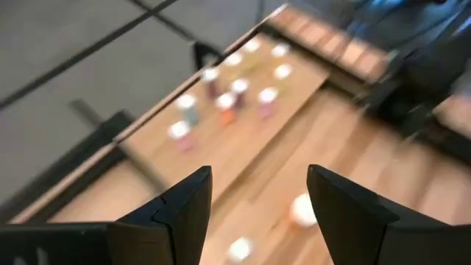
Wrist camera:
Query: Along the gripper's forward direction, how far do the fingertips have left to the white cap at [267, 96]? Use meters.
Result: 0.310 m
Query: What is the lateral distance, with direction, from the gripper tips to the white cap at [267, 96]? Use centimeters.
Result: 3.9 cm right
